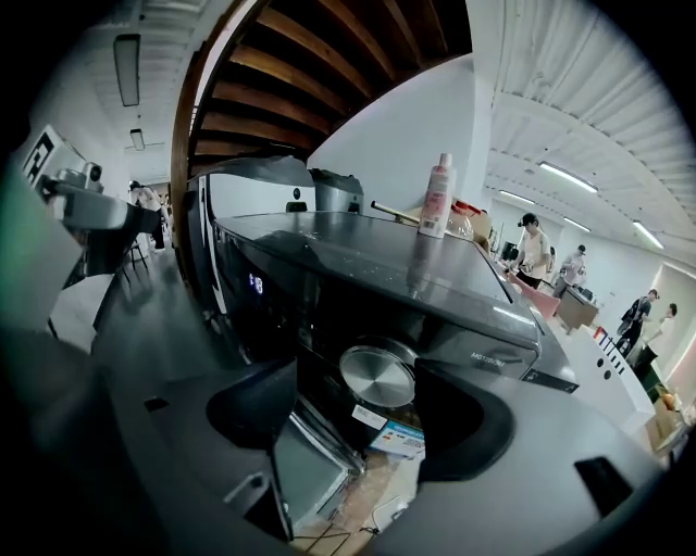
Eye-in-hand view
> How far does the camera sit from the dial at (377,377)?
107 millimetres.
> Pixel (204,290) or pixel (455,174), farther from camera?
Pixel (204,290).
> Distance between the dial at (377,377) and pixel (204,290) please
1094 millimetres.
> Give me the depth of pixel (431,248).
222 millimetres.
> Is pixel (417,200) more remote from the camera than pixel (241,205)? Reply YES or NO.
YES.
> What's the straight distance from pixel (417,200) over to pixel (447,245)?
1278 millimetres.
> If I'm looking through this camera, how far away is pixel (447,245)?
289 millimetres.
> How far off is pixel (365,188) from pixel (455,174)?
1319 millimetres.
